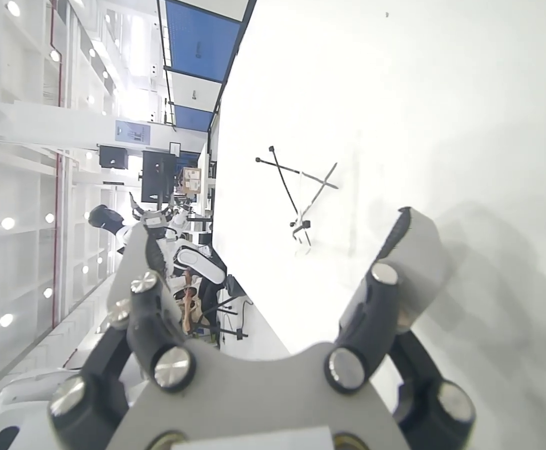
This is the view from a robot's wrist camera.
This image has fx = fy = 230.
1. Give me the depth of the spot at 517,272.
Maybe 7.7cm.
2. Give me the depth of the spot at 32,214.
Maybe 367.5cm.
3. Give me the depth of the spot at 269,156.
Maybe 35.5cm.
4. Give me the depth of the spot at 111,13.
Maybe 389.9cm.
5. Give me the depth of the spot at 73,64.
Maybe 379.5cm.
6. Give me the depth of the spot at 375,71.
Maybe 14.3cm.
